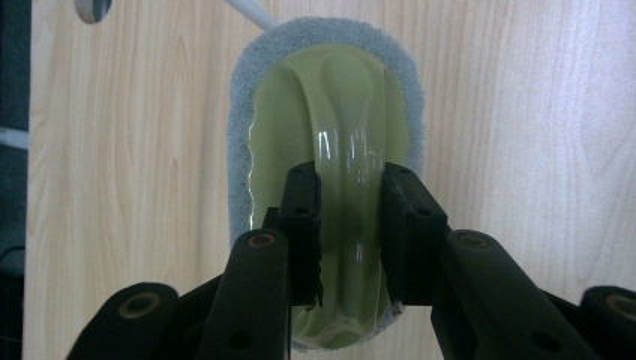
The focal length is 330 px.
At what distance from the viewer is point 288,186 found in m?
0.091

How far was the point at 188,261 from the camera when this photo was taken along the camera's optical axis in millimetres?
273

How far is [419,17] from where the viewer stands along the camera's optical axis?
0.201 m

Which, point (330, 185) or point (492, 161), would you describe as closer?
point (330, 185)

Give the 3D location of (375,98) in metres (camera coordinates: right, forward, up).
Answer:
(0.019, 0.105, 0.026)

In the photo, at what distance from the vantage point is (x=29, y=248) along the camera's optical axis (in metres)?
0.343

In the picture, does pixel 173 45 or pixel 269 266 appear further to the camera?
pixel 173 45

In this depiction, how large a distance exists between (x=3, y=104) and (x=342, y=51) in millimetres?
1744

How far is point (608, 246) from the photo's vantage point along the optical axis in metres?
0.173

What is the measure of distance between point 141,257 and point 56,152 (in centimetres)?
14.6

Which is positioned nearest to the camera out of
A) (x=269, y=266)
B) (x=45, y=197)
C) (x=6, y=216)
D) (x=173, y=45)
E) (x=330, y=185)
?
(x=269, y=266)

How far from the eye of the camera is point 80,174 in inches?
12.32

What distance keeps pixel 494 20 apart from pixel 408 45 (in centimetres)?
4.9

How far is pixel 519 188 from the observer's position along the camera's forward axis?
0.613ft

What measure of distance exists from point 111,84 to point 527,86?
32.7 cm

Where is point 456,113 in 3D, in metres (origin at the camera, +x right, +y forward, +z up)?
(0.084, 0.196, 0.041)

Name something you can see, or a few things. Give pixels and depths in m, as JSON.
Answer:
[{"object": "pale green scrubber", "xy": [330, 98], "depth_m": 0.102}, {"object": "wooden table", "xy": [527, 113], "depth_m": 0.184}]

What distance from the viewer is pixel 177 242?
27.6 centimetres
